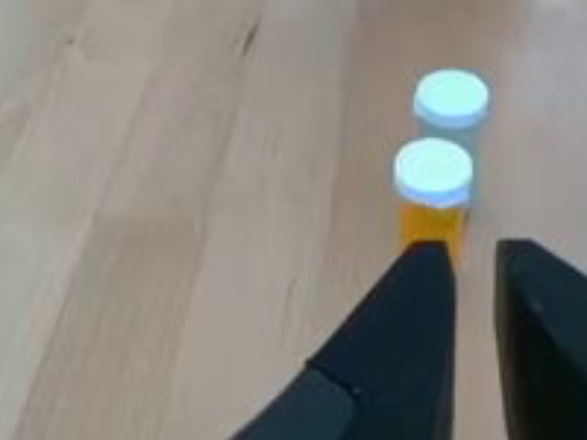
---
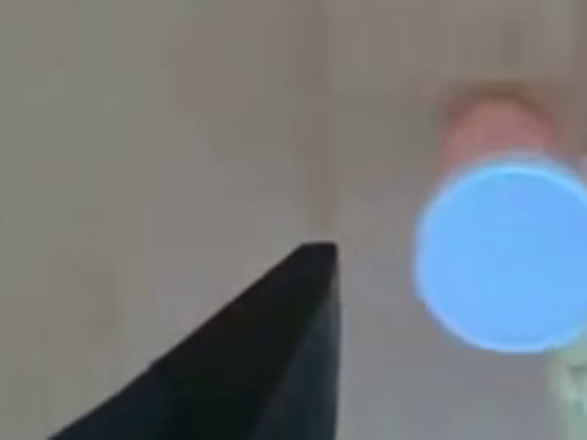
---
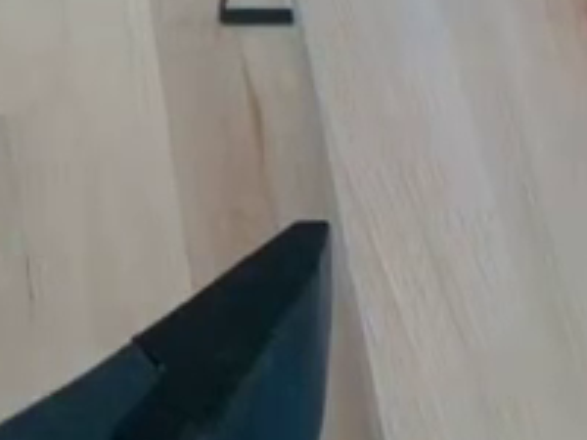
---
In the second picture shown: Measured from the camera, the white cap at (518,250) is 0.109 m away.
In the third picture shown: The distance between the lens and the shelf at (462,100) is 0.377 m.
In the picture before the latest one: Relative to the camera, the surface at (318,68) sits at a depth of 0.175 m.
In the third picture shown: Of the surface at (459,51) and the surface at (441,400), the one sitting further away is the surface at (459,51).
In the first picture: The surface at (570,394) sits 0.079 m from the camera.
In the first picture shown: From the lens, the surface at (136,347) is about 0.349 m away.
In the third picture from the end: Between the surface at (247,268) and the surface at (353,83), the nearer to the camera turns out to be the surface at (247,268).
